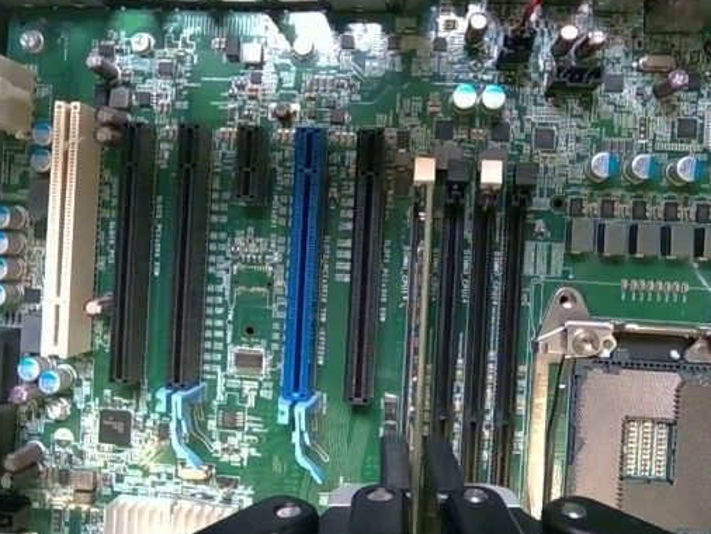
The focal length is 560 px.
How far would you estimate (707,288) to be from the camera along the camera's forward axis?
177 millimetres

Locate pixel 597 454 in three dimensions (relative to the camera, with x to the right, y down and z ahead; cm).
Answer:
(8.0, 6.2, 18.1)

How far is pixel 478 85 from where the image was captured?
18.4 centimetres

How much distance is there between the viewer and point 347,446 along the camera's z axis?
19.2 centimetres

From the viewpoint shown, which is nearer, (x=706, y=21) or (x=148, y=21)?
(x=706, y=21)

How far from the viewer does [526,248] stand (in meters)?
0.184

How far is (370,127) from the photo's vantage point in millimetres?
188

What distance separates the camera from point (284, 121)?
192mm

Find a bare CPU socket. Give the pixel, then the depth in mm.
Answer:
[648,437], 179 mm

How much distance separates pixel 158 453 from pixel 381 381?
8.4 centimetres

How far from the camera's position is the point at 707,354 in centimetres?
17.7

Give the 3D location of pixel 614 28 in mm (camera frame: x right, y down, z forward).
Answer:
(87, -80, 178)

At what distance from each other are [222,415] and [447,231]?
0.101 metres

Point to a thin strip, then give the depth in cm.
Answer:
[416, 326], 18.7 cm

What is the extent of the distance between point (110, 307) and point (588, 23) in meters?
0.189

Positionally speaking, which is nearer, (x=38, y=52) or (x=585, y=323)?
(x=585, y=323)

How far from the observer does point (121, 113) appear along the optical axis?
19.3 centimetres

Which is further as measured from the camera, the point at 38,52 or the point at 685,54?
the point at 38,52

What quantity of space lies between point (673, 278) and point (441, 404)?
0.087 meters
